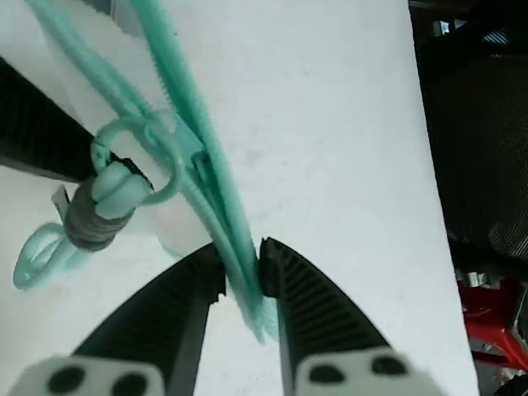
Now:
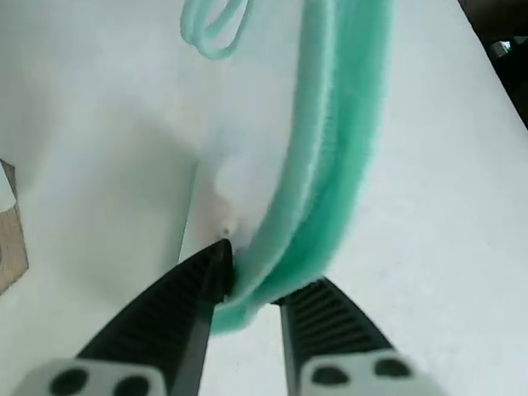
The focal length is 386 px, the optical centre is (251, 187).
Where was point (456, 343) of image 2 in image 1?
hidden
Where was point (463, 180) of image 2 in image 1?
[346, 161]
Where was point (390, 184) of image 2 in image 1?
[282, 154]
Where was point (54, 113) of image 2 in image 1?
out of view
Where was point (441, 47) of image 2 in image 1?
[360, 38]
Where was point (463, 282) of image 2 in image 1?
[322, 244]
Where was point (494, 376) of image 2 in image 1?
hidden
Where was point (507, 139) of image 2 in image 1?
[393, 133]
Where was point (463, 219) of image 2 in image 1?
[336, 194]
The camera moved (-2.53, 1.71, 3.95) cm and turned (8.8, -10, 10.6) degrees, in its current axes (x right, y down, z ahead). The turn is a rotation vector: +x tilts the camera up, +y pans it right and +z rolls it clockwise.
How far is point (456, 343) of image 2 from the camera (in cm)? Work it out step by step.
Same point in image 1: hidden, so can't triangulate
Estimated depth ~ 32.2 cm
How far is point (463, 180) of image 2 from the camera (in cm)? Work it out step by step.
Same point in image 1: (346, 161)
Lens distortion: small
Without the rotation = (346, 161) rotated by (-8.8, 10, -10.6) degrees = (420, 196)
Disparity in x = 420 - 463 = -43 px
Pixels from centre = 420 - 251 = 169 px
Depth = (focal length * move right - pixels from centre * move ahead) / disparity = (386 * (-2.53) - 169 * 3.95) / (-43) = (-976.58 - 667.55) / (-43) = -1644.13 / (-43) = 38.2 cm
